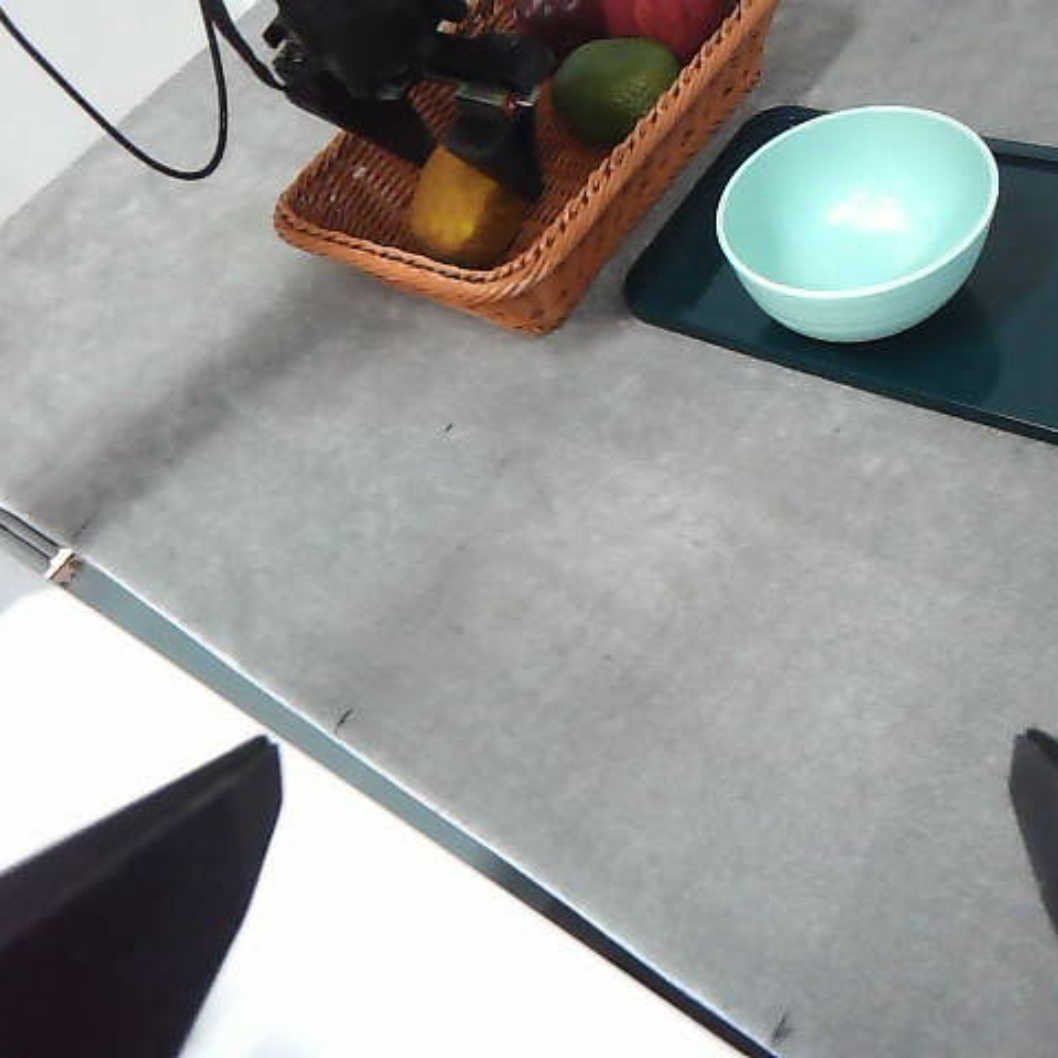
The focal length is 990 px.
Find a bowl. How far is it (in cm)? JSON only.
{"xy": [856, 219], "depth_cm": 48.3}
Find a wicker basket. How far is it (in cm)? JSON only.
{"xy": [342, 210], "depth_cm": 57.3}
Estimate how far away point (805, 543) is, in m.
0.415
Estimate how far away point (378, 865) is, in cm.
38.9
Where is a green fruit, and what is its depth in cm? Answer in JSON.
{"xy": [611, 82], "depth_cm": 53.4}
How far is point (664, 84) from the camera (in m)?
0.533
